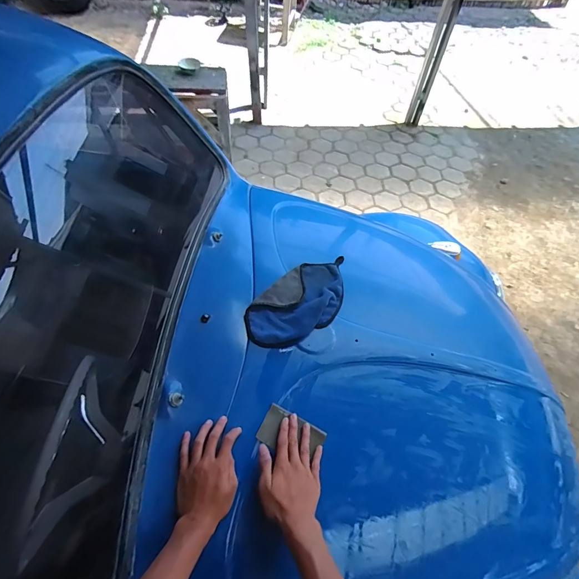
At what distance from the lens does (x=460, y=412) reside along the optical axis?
0.719 m

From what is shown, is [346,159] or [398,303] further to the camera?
[346,159]

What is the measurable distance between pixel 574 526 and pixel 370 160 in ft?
7.937

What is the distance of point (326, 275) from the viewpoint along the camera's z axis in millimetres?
834

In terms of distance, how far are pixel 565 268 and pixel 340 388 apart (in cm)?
222.3

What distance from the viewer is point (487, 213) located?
2.447 meters

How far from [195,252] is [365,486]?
1.953 ft

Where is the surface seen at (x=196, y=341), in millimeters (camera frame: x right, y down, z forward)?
(-180, 102, 681)

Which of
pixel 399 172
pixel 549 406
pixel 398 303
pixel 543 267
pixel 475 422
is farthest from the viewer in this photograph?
pixel 399 172

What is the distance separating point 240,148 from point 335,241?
196.3cm

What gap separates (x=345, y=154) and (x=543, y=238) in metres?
1.491

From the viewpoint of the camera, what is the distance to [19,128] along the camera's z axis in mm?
504

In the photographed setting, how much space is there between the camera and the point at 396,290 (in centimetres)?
86.4

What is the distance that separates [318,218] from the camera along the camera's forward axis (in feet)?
3.313

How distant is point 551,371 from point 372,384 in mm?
1559

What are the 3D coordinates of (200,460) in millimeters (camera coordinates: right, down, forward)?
(-141, 272, 545)

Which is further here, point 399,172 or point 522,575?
point 399,172

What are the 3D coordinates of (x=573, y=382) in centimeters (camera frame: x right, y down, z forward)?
(142.7, 46.9, 169.2)

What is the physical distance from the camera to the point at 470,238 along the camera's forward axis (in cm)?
225.0

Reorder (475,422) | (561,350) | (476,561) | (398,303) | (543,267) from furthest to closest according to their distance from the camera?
1. (543,267)
2. (561,350)
3. (398,303)
4. (475,422)
5. (476,561)

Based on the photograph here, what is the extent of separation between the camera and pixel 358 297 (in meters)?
0.823

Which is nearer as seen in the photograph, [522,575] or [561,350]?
[522,575]

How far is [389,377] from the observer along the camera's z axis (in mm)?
724
